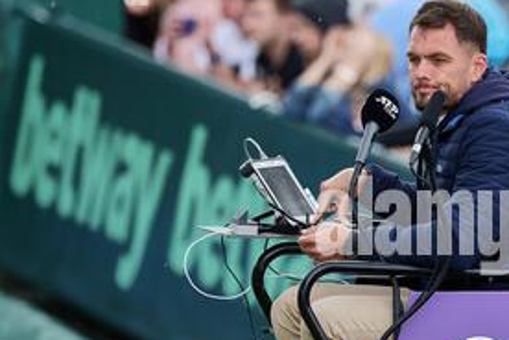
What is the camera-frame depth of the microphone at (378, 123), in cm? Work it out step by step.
Edges: (399, 104), (354, 165)
True size parallel to the image plane: about 22.2 cm
Apparent size = sqrt((399 - 354)^2 + (165 - 104)^2) = 76 px
Focal length: about 2340 px
Depth = focal length * true size / apparent size = 2340 * 22.2 / 76 = 683.5 cm
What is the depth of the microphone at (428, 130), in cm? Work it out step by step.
Edges: (440, 90), (412, 171)
True size parallel to the image plane: about 24.7 cm
Apparent size = sqrt((440 - 412)^2 + (171 - 90)^2) = 86 px
Depth = focal length * true size / apparent size = 2340 * 24.7 / 86 = 672.1 cm
